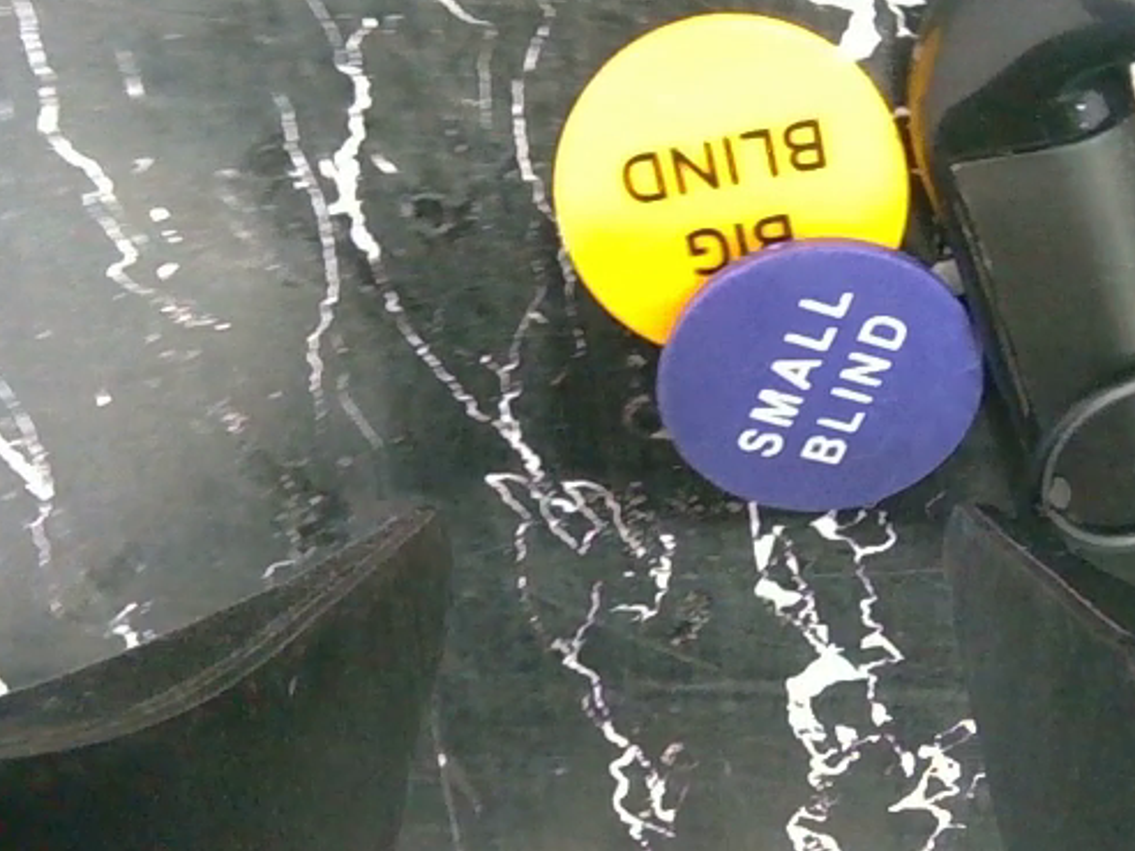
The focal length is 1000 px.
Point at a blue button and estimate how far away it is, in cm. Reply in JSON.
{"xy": [817, 360], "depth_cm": 14.6}
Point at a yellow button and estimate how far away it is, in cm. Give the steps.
Pixel: (730, 148)
Edge pixels: (560, 227), (882, 95)
Size in pixels = sqrt((882 - 560)^2 + (227 - 95)^2) = 348 px
Physical size ≈ 4.8 cm
Depth = focal length * physical size / size in pixels = 1000 * 4.8 / 348 = 13.8 cm
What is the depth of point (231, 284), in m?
0.155
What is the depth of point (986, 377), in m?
0.152
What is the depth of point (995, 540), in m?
0.126
